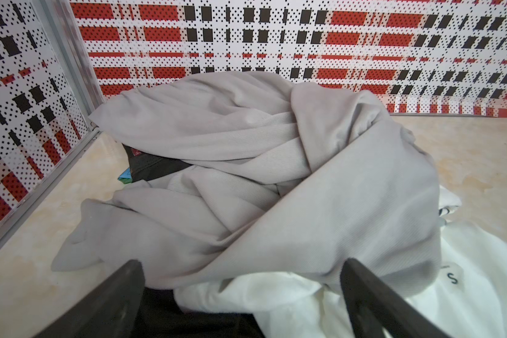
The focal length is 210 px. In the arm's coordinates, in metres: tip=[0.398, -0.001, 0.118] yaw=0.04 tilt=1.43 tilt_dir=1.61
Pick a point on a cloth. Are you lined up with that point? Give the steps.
Cloth: pixel (150, 164)
Going straight down, the gripper lands at: (239, 326)
Gap right in the image ≈ -0.095 m
Gap up in the image ≈ 0.132 m
Image right, in the arm's axes = (cos(yaw), sin(yaw)) = (cos(0.04), sin(0.04)) = (0.999, 0.040)
Image up, in the arm's axes = (-sin(yaw), cos(yaw)) = (-0.040, 0.999)
Move = gap right × image right + gap up × image up = -0.095 × (0.999, 0.040) + 0.132 × (-0.040, 0.999) = (-0.100, 0.128) m
Target = tip + move = (0.398, -0.001) + (-0.100, 0.128) = (0.298, 0.127) m
Length of the move = √((-0.100)² + 0.128²) = 0.162 m
Lined up (within 0.02 m)? 0.162 ≥ 0.02, so no
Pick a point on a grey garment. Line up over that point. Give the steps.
Grey garment: pixel (230, 125)
Going straight down, the gripper lands at: (239, 326)
Gap right in the image ≈ -0.008 m
Gap up in the image ≈ 0.130 m
Image right, in the arm's axes = (cos(yaw), sin(yaw)) = (cos(0.04), sin(0.04)) = (0.999, 0.040)
Image up, in the arm's axes = (-sin(yaw), cos(yaw)) = (-0.040, 0.999)
Move = gap right × image right + gap up × image up = -0.008 × (0.999, 0.040) + 0.130 × (-0.040, 0.999) = (-0.013, 0.130) m
Target = tip + move = (0.398, -0.001) + (-0.013, 0.130) = (0.385, 0.129) m
Length of the move = √((-0.013)² + 0.130²) = 0.131 m
Already lined up (within 0.02 m)? 0.131 ≥ 0.02, so no
